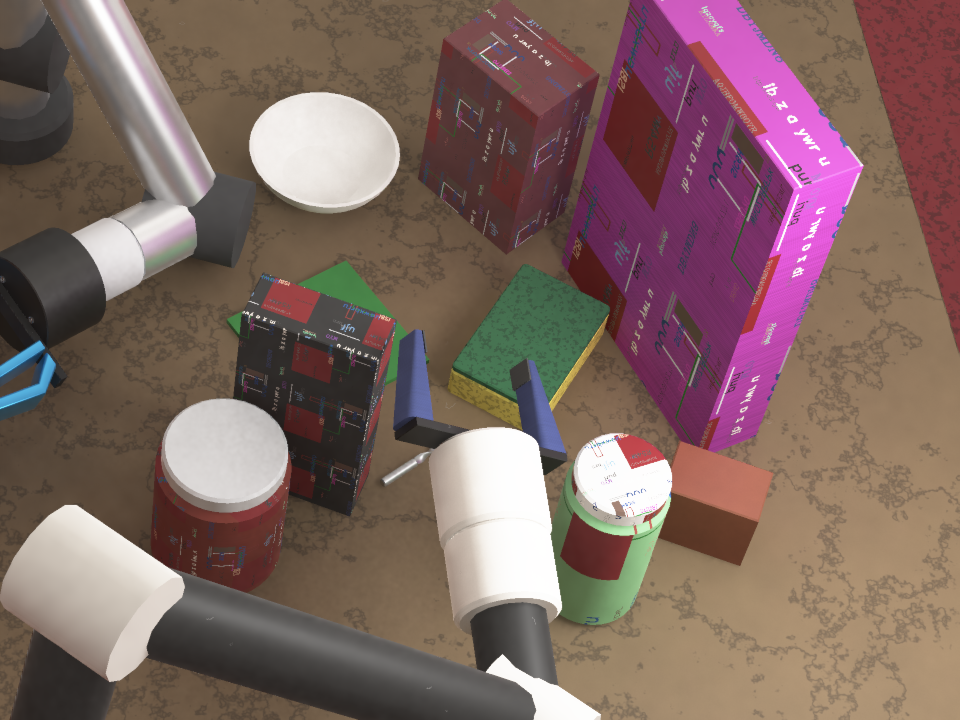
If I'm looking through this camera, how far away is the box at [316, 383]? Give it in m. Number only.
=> 1.63
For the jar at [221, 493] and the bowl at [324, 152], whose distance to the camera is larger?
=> bowl
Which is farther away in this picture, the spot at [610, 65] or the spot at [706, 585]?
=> spot at [610, 65]
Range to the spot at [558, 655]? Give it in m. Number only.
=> 1.69
